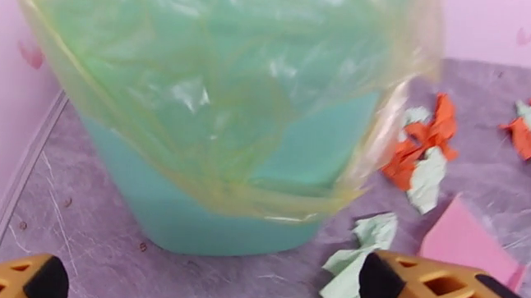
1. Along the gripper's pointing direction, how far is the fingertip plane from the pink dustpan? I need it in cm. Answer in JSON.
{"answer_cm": 12}
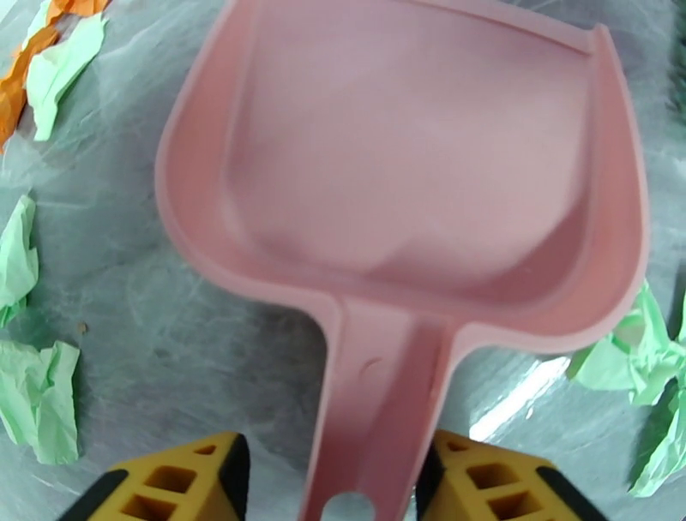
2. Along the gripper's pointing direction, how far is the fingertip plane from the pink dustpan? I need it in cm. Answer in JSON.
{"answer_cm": 5}
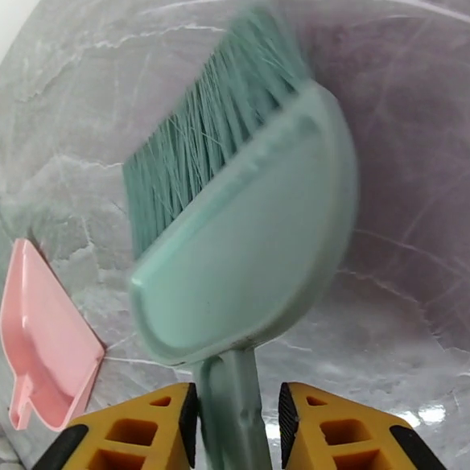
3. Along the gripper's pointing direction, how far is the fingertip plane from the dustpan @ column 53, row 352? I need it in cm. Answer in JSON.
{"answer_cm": 12}
